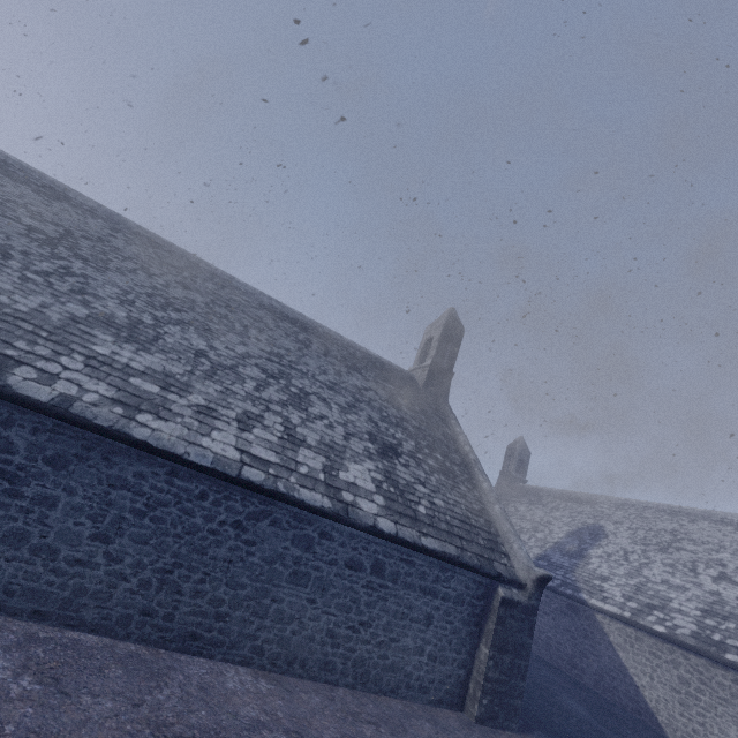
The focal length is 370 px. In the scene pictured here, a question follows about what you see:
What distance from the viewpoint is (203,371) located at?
856 cm

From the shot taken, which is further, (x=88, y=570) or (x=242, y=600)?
(x=242, y=600)

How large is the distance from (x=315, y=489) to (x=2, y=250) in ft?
27.9

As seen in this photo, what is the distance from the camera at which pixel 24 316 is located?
22.7ft

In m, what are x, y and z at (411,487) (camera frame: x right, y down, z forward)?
(1.09, 3.07, 9.59)

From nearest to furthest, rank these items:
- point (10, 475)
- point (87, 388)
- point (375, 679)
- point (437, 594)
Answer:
point (10, 475), point (87, 388), point (375, 679), point (437, 594)

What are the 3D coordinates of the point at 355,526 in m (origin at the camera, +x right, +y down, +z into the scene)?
(-0.27, 3.22, 7.55)

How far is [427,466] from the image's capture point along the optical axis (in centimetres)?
1088

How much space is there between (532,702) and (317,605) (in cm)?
791

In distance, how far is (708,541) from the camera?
1695 cm

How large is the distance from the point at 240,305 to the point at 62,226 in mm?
5082

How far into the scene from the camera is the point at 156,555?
6211mm

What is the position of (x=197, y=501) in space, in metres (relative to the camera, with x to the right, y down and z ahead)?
(-3.06, 2.36, 6.60)

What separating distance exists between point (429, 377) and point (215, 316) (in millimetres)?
8926

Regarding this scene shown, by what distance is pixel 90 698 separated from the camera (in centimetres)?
448

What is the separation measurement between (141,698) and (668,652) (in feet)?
54.8

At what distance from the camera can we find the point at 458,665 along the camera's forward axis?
8.14 meters

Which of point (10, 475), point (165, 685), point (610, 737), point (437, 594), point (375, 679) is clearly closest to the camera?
point (165, 685)

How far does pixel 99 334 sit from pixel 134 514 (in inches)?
151

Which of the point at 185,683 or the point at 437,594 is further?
the point at 437,594

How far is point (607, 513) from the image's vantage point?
21781 mm

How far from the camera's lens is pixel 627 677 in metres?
13.6
